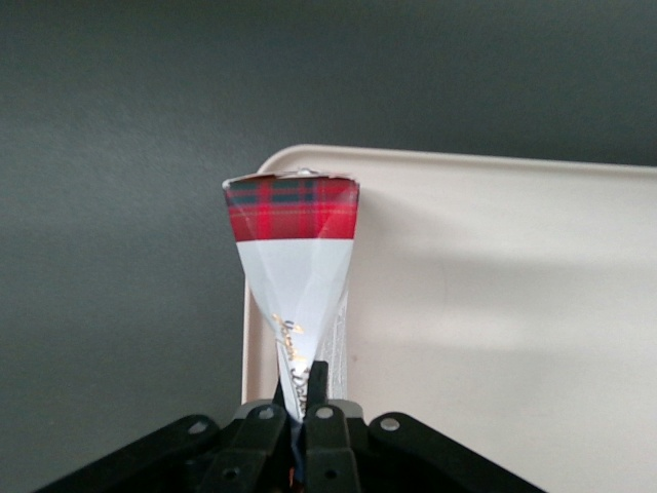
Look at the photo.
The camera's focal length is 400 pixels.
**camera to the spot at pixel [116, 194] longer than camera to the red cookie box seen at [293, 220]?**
yes

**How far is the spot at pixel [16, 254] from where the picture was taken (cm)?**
I'd say 24.3 cm.

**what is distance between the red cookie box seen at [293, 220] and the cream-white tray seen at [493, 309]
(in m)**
Somewhere around 0.168 m.

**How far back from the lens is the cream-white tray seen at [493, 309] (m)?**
About 0.250 m.

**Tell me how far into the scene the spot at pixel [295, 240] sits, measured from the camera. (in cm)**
Approximately 13.6 cm.

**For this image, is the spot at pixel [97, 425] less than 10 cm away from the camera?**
no

